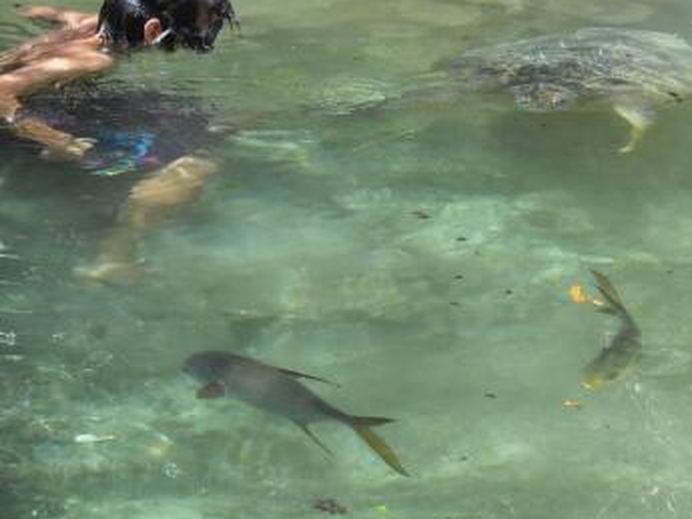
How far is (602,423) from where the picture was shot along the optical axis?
412 centimetres

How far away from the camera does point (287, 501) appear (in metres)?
3.74

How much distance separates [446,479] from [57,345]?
1547 mm

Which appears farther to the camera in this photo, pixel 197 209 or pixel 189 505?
pixel 197 209

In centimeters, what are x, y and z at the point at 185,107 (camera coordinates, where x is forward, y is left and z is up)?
(631, 82, 79)

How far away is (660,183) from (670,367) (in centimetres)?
176

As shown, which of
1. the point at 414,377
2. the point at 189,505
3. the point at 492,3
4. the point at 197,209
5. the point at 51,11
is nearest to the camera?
the point at 189,505

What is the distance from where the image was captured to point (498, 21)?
8.32 m

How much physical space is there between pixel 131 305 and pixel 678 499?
219cm

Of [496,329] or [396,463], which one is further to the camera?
[496,329]

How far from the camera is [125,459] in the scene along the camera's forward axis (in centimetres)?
389

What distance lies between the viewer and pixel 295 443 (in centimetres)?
400

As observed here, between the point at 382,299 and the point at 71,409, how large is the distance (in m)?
1.37

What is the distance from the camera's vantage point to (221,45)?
7598 millimetres

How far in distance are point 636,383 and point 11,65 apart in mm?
3386

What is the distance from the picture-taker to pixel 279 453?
395 cm

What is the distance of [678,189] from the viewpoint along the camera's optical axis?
19.4 ft

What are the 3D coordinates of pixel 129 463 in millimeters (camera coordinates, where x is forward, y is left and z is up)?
(3872, 682, -645)

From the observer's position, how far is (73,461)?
3.86 meters

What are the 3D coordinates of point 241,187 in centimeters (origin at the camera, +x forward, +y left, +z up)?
(587, 50, 35)

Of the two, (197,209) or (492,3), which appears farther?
(492,3)

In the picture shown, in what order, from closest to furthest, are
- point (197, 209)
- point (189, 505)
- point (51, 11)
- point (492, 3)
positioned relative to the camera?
point (189, 505)
point (197, 209)
point (51, 11)
point (492, 3)

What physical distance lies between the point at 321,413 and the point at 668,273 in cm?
188
